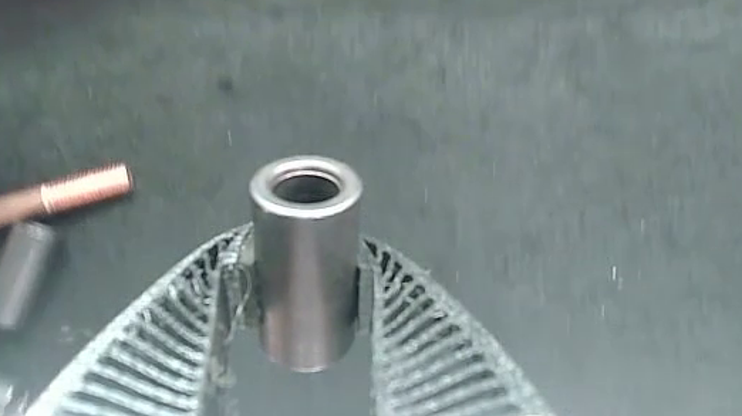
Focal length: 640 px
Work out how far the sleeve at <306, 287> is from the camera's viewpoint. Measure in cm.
about 11.5cm

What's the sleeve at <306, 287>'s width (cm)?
about 1.9cm

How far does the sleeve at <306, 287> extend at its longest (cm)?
about 4.1cm

